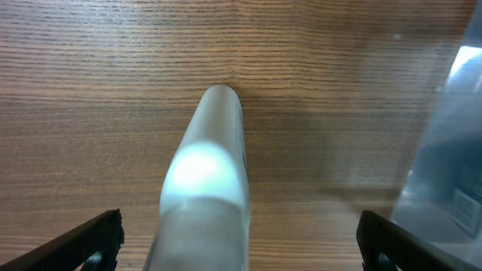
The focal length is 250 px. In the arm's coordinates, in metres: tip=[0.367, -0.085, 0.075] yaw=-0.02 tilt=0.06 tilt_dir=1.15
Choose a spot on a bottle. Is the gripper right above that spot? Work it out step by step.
Bottle: at (201, 243)
Spot straight below the gripper: (237, 136)
Offset right in the image ≈ -0.011 m
Offset up in the image ≈ 0.017 m, ignoring height (the point only appears below the landing spot because of the viewpoint)
Image right, in the arm's axes = (cos(yaw), sin(yaw)) = (cos(-0.02), sin(-0.02)) = (1.000, -0.020)
Image up, in the arm's axes = (-sin(yaw), cos(yaw)) = (0.020, 1.000)
Move = offset right * image right + offset up * image up = -0.011 * (1.000, -0.020) + 0.017 * (0.020, 1.000) = (-0.011, 0.017) m
Goal = tip + move = (0.367, -0.085) + (-0.011, 0.017) = (0.356, -0.068) m
Length of the move = sqrt((-0.011)^2 + 0.017^2) = 0.02025 m
Lined up (within 0.02 m)? 0.02025 >= 0.02, so no
